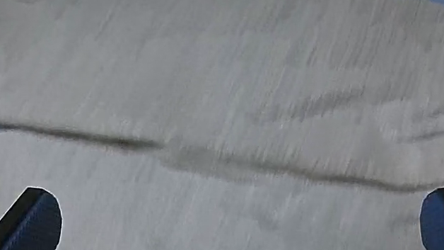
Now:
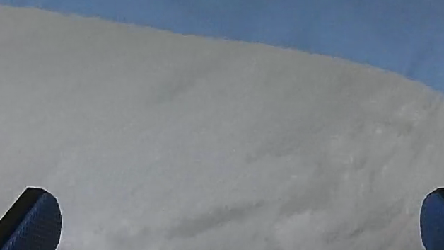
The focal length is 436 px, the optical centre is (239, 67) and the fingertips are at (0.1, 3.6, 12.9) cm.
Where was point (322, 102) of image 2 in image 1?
[395, 26]
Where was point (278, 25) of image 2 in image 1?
out of view
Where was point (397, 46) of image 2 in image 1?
out of view
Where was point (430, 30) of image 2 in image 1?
out of view
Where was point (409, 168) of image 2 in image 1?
out of view
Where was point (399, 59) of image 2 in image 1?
out of view
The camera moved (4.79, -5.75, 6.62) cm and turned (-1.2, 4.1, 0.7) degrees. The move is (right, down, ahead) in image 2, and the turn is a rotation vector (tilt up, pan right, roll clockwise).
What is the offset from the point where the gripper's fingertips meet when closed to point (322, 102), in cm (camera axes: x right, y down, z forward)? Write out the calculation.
Match in image 1: (395, 26)
Lens distortion: small
Without the rotation = (395, 26) rotated by (1.2, -4.1, -0.7) degrees = (360, 16)
Parallax in y = 16 − 102 = -86 px
Pixels from centre = 16 − 67 = -51 px
Depth = (focal length × move down − pixels from centre × move ahead) / parallax = (436 × (-5.75) − (-51) × 6.62) / (-86) = (-2507 − (-337.62)) / (-86) = -2169.38 / (-86) = 25.2 cm
Right of the camera = (x − centre x) × depth / focal length = (322 − 239) × 25.2 / 436 = 4.8 cm
Down from the camera = (y − centre y) × depth / focal length = (102 − 67) × 25.2 / 436 = 2.0 cm
From the fingertips = (right, down, depth) − fingertips = (4.8, 2.0, 25.2) − (0.1, 3.6, 12.9) = (4.7, -1.6, 12.3) cm
Between the fingers? no
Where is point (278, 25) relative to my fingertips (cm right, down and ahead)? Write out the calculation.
Match in image 1: out of view, so can't triangulate
Estimated depth ≈ 27.8 cm
Right of the camera = (x − centre x) × depth / focal length = (278 − 239) × 27.8 / 436 = 2.5 cm
Down from the camera = (y − centre y) × depth / focal length = (25 − 67) × 27.8 / 436 = -2.7 cm
From the fingertips = (right, down, depth) − fingertips = (2.5, -2.7, 27.8) − (0.1, 3.6, 12.9) = (2.4, -6.3, 14.9) cm
Between the fingers? no
